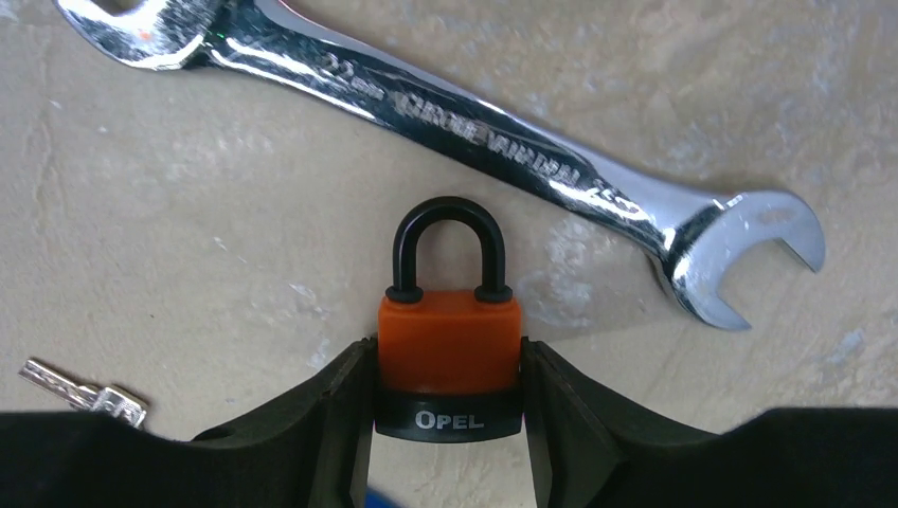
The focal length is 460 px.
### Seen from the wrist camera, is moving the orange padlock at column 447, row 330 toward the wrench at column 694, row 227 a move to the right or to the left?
Right.

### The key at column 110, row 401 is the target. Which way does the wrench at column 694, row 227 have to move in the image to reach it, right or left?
Left.

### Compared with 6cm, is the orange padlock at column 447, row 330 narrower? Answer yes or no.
Yes.

